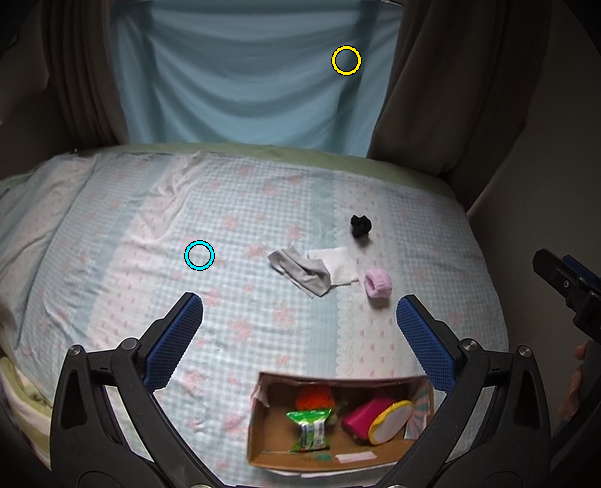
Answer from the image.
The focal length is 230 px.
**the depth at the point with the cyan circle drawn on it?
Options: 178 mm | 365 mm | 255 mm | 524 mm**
524 mm

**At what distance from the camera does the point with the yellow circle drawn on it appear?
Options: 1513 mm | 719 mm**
719 mm

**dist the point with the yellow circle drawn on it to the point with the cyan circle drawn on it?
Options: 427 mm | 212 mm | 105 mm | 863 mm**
863 mm

